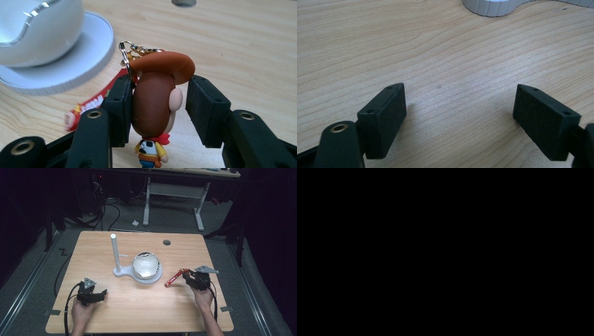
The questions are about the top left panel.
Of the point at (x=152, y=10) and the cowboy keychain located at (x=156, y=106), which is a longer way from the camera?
The point at (x=152, y=10)
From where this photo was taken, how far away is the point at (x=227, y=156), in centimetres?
Roughly 6.8 centimetres
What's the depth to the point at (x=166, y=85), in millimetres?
Roughly 88 millimetres
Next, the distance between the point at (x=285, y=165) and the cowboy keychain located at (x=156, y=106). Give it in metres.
Roughly 0.052 metres
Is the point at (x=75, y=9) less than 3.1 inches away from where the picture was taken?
No
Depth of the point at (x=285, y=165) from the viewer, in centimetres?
Roughly 4.6 centimetres
